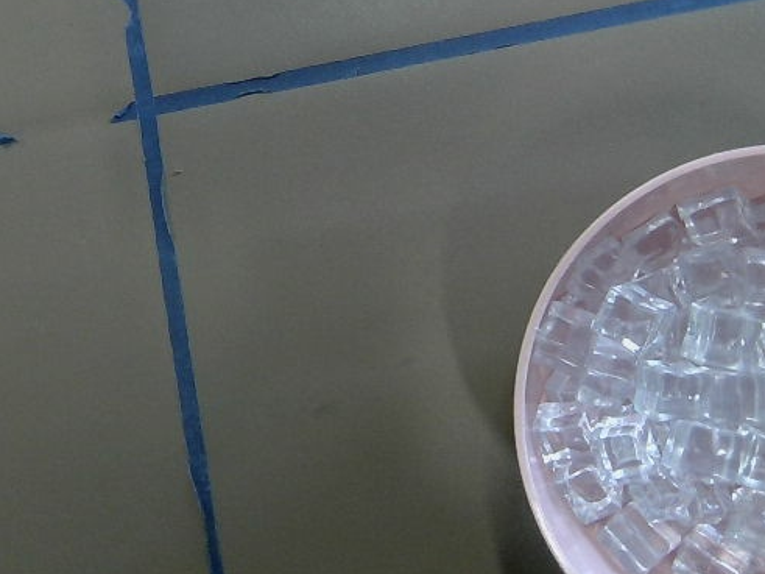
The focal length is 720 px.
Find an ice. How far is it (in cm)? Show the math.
Location: (636, 542)
Opposite edges: (615, 515), (661, 561)
Size in the image = √((661 − 615)² + (561 − 515)²) = 65 px
Physical size ≈ 2.7 cm
Depth = focal length × physical size / size in the image = 720 × 2.7 / 65 = 29.9 cm
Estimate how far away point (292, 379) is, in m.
0.372
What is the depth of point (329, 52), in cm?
37.8
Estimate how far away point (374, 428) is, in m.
0.368
